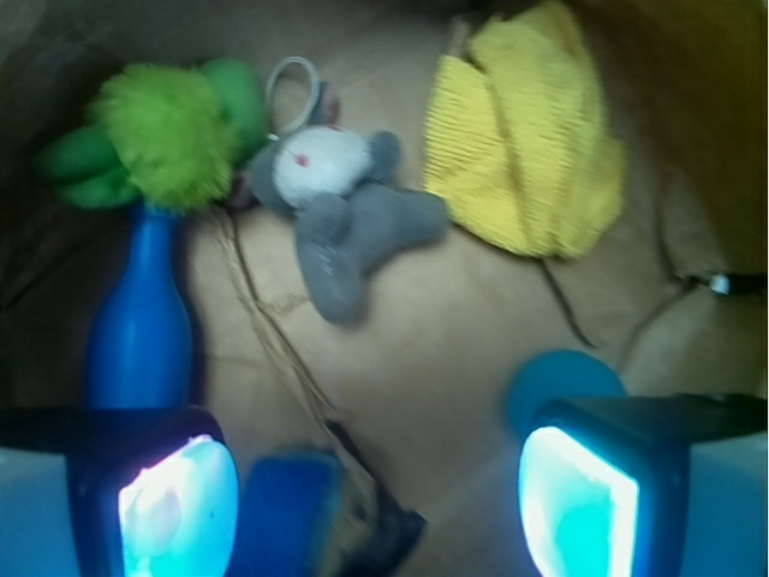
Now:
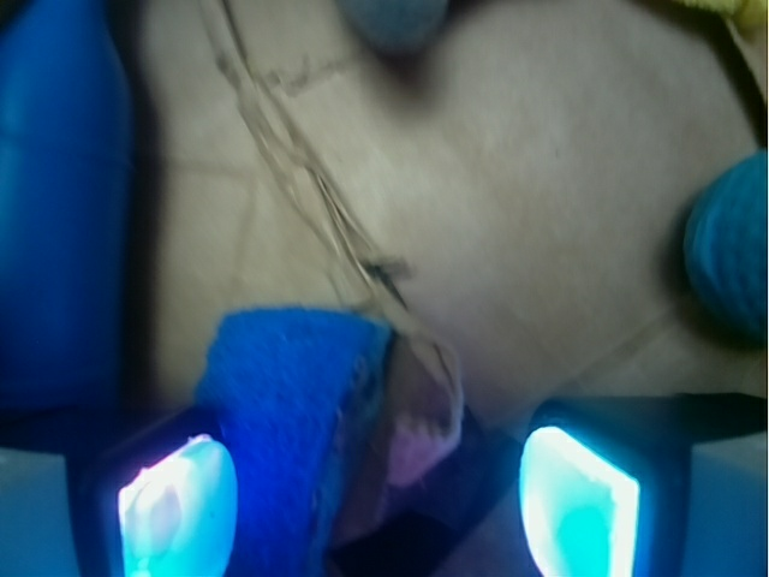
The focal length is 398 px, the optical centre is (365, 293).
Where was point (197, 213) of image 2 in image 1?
[227, 388]
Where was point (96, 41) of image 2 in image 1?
[174, 307]
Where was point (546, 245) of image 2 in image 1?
[432, 399]
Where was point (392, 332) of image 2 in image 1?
[341, 465]
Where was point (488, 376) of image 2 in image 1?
[401, 478]
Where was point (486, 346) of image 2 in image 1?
[399, 460]
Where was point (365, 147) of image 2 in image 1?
[326, 347]
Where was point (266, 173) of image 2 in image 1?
[268, 364]
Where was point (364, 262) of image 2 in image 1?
[326, 422]
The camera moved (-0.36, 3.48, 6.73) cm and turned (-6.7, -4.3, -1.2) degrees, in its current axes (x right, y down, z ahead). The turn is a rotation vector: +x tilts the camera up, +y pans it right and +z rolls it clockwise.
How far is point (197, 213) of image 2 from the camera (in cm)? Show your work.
In image 1: (227, 388)
Lens distortion: small
With the camera's turn undone = (227, 388) rotated by (6.7, 4.3, 1.2) degrees = (261, 336)
Parallax in y = 336 - 213 = 123 px
Pixels from centre = 336 - 293 = 43 px
Depth = (focal length * move down - pixels from centre * move ahead) / parallax = (398 * 3.48 - 43 * 6.73) / 123 = (1385.04 - 289.39) / 123 = 1095.65 / 123 = 8.9 cm
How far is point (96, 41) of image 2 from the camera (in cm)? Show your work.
In image 1: (174, 307)
Lens distortion: too large to triangulate
Depth ≈ 6.7 cm
